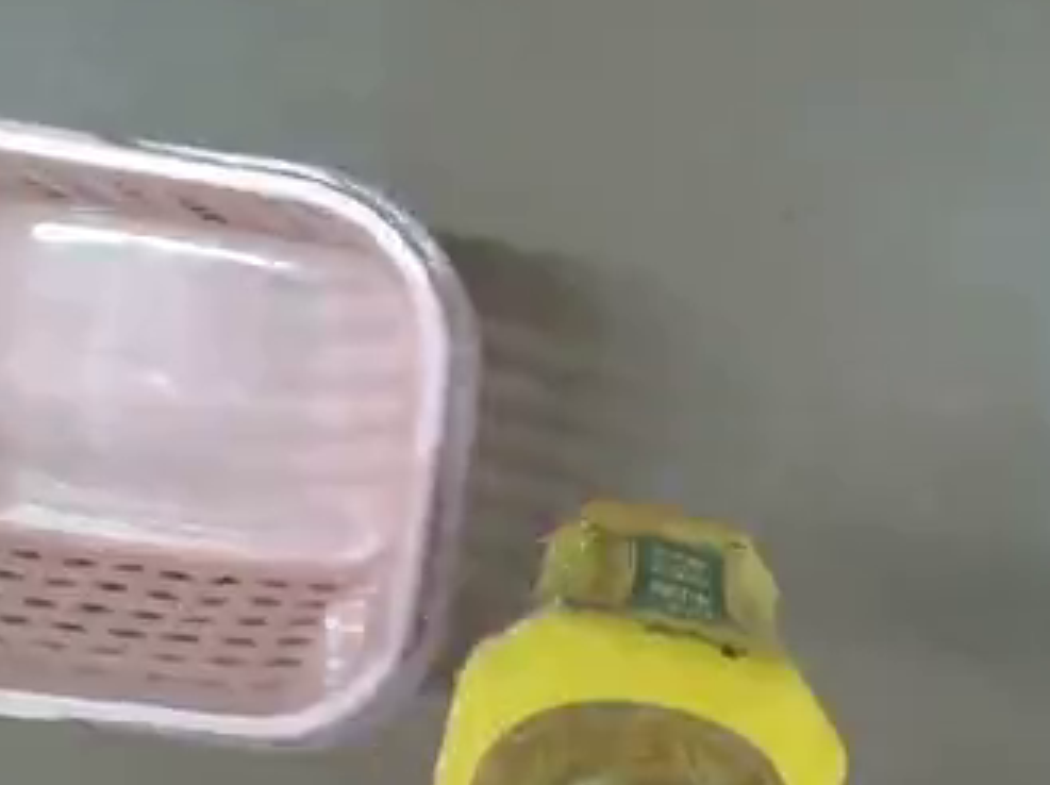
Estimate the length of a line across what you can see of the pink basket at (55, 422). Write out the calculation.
Actual size ≈ 19.6 cm
Edge pixels: (18, 714), (78, 136)
Apparent size = sqrt((78 - 18)^2 + (714 - 136)^2) = 581 px
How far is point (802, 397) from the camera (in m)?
0.609
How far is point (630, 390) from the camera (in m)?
0.599
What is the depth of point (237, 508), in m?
0.583
